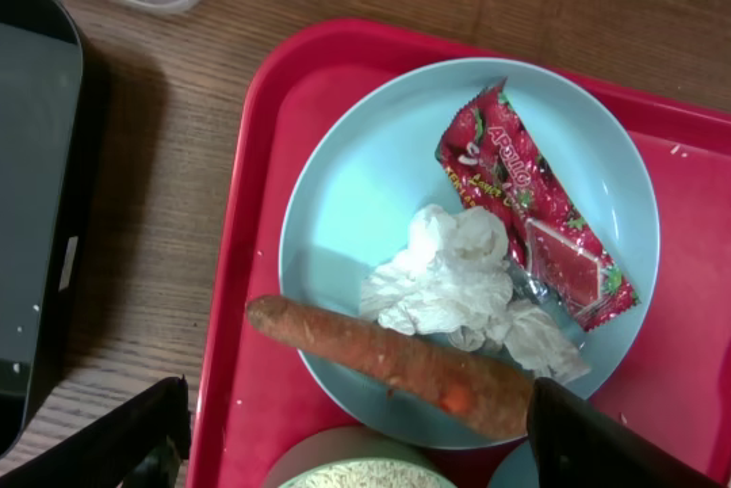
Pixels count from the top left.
The left/right displacement of the orange carrot relative to the tool tip is 0.051 metres to the right.
To line the gripper up with the tray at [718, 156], it should move 0.191 metres to the right and 0.012 metres up.
The remaining forward travel before the fingers are even with the plate at [371, 176] is 0.132 metres.
